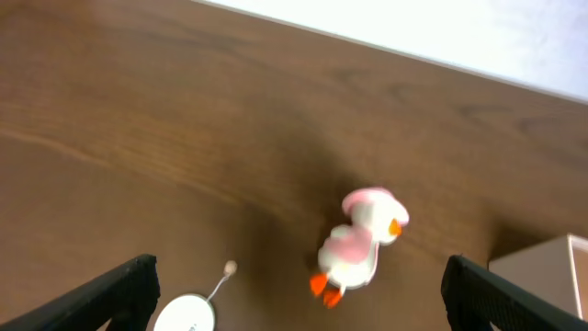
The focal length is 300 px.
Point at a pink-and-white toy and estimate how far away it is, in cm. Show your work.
Pixel: (378, 214)
Opposite edges: (322, 294), (388, 191)
Size in pixels = √((388 − 322)² + (294 − 191)²) = 122 px
Physical size ≈ 12.2 cm
Depth = focal length × physical size / size in pixels = 300 × 12.2 / 122 = 30.0 cm
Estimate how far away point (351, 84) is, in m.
0.461
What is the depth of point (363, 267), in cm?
27.1
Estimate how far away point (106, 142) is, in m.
0.361
